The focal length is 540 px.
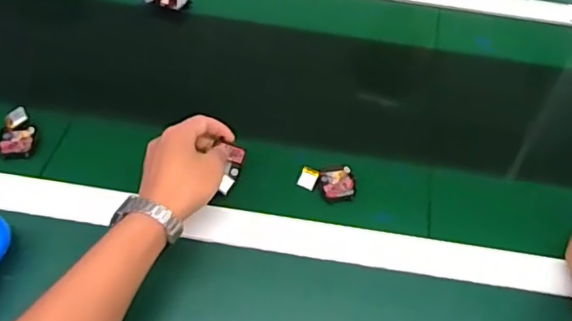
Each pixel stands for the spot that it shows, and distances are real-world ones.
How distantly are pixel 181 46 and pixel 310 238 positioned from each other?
0.370 m

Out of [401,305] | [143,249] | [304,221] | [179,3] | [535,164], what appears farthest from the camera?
[535,164]

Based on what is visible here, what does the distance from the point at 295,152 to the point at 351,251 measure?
133 mm

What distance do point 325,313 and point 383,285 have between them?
0.206 feet

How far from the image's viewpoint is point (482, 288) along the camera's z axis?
494 millimetres

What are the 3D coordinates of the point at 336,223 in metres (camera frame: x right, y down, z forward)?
(0.053, 0.065, 0.557)

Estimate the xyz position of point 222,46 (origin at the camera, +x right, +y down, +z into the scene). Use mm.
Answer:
(-87, -160, 789)

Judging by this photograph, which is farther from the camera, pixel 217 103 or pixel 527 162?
pixel 527 162

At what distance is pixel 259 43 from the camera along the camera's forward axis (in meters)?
0.805

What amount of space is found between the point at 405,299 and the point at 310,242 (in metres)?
0.108

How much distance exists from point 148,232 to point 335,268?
0.578 feet

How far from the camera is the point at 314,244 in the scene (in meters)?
0.535

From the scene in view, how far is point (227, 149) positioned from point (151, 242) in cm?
14.6

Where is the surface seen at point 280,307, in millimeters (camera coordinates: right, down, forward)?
(-4, 136, 493)

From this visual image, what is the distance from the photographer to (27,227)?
535mm

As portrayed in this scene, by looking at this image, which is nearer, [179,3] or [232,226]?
[232,226]

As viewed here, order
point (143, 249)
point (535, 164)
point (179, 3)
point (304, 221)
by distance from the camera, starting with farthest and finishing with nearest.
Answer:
point (535, 164)
point (179, 3)
point (304, 221)
point (143, 249)

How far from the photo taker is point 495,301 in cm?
48.3

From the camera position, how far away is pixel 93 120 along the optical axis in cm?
64.5

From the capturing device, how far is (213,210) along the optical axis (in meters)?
0.550

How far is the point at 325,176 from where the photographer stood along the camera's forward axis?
22.49 inches

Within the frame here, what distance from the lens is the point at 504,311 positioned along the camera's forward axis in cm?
47.5
